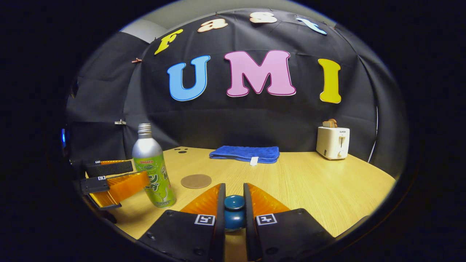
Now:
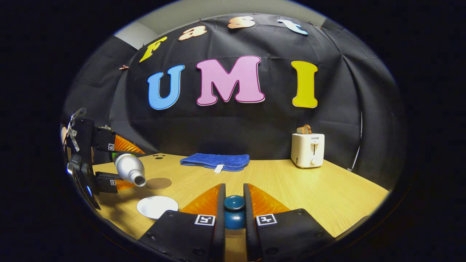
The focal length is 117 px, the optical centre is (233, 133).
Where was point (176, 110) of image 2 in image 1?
[203, 102]
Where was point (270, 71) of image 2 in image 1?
[299, 66]
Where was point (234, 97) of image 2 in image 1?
[266, 89]
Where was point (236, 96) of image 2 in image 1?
[268, 89]
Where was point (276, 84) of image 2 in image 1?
[305, 79]
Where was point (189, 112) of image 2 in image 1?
[217, 103]
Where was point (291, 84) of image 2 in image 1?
[318, 80]
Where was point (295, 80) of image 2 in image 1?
[322, 76]
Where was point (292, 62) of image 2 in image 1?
[319, 60]
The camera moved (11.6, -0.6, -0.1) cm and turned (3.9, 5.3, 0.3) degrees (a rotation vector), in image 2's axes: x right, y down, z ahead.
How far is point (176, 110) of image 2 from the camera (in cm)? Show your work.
Match in image 1: (203, 102)
Lens distortion: too large to triangulate
Depth by eye ~ 67.4 cm
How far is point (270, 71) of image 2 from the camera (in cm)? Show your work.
Match in image 1: (299, 66)
Lens distortion: too large to triangulate
Depth by eye ~ 53.4 cm
